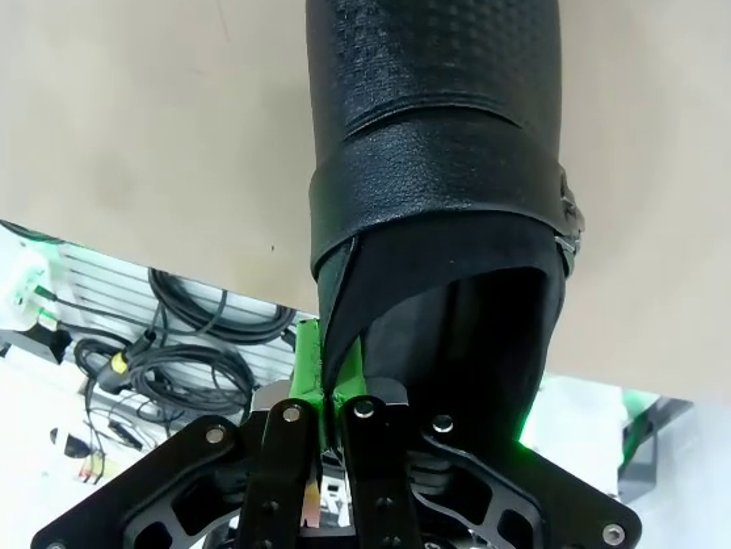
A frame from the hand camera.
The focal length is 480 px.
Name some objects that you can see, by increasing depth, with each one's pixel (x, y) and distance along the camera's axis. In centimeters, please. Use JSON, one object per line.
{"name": "coiled black cable", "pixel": [169, 290], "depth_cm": 56.0}
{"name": "coiled black cable", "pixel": [151, 377], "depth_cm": 71.7}

